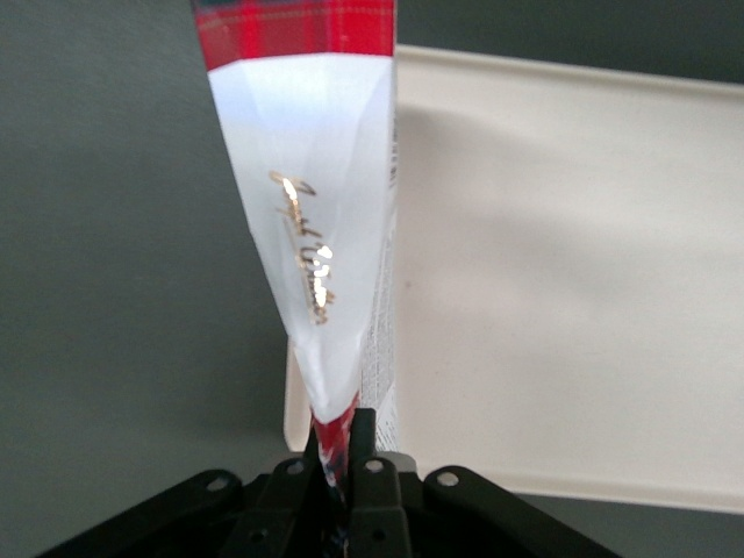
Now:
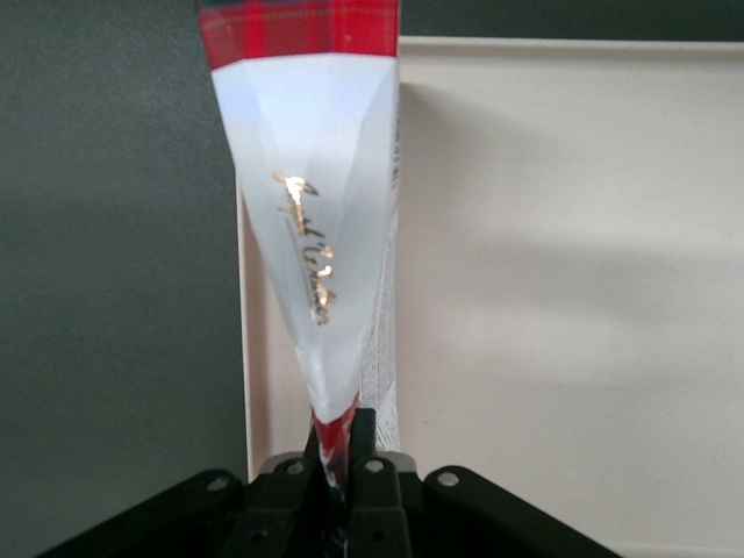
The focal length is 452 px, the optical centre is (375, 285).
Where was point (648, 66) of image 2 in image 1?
[646, 92]
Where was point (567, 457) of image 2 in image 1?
[548, 408]
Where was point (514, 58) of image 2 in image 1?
[539, 75]
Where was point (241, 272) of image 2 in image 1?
hidden
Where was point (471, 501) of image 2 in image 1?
on the gripper
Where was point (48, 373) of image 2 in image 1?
[110, 316]
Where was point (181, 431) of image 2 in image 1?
[226, 372]
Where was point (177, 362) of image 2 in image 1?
[227, 312]
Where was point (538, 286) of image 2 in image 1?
[540, 267]
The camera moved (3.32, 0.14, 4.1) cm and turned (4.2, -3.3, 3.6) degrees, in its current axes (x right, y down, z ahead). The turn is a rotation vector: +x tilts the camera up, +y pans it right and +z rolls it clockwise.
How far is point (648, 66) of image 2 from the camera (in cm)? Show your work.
In image 1: (646, 92)
Lens distortion: small
With the camera's turn undone = (646, 92) rotated by (-4.2, 3.3, -3.6) degrees = (662, 107)
Parallax in y = 107 - 66 = 41 px
Pixels from centre = 107 - 285 = -178 px
Depth = (focal length * move down - pixels from centre * move ahead) / parallax = (452 * 0.14 - (-178) * 4.1) / 41 = (63.28 - (-729.8)) / 41 = 793.08 / 41 = 19.3 cm
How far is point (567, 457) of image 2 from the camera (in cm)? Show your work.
In image 1: (548, 408)
Lens distortion: small
With the camera's turn undone = (548, 408) rotated by (-4.2, 3.3, -3.6) degrees = (592, 435)
Parallax in x = 592 - 567 = 25 px
Pixels from centre = 592 - 375 = 217 px
Depth = (focal length * move right - pixels from centre * move ahead) / parallax = (452 * 3.32 - 217 * 4.1) / 25 = (1500.64 - 889.7) / 25 = 610.94 / 25 = 24.4 cm
